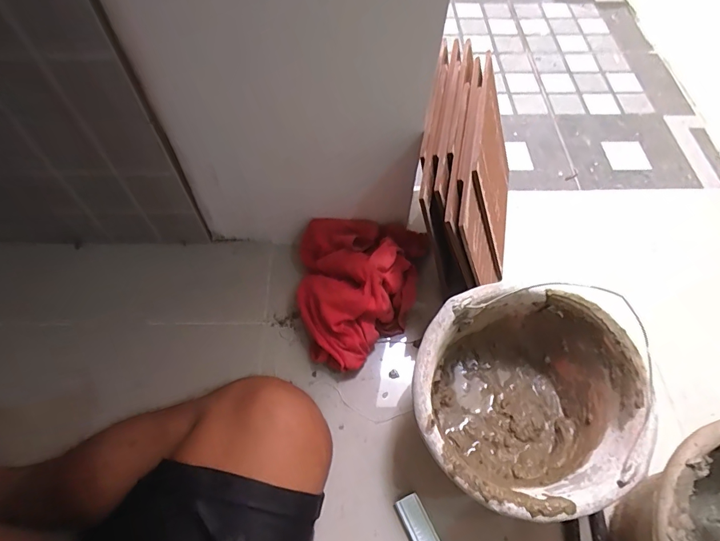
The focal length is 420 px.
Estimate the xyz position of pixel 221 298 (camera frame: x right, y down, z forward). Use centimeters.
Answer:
(-22.5, 4.7, 67.2)

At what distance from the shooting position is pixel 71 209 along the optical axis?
0.64 meters

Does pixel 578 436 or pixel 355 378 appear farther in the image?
pixel 355 378

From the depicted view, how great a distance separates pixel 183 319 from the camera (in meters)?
0.66

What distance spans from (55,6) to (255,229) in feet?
1.25

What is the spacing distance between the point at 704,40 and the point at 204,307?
60.18 inches

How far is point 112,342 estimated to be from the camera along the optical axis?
0.64 m

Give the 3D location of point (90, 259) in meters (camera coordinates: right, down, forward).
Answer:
(-0.461, -0.018, 0.709)

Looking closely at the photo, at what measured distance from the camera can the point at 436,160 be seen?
515 mm

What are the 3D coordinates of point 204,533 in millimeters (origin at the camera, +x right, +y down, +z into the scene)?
(-137, 232, 358)

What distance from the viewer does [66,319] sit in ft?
2.15

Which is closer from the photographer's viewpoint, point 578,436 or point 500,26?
point 578,436

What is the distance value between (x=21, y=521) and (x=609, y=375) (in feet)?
2.27

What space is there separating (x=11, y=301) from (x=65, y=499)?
39.0 cm

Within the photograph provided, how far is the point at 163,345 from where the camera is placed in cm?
64.1

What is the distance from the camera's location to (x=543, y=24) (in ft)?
3.85

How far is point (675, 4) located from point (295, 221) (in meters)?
1.48

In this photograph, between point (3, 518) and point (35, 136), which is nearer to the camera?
point (3, 518)

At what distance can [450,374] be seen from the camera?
575 millimetres

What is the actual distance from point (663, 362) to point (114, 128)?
851mm

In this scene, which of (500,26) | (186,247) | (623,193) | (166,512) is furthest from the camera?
(500,26)

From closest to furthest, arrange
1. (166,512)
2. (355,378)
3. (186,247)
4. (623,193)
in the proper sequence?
(166,512) → (355,378) → (186,247) → (623,193)

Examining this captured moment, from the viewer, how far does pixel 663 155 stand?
901 millimetres
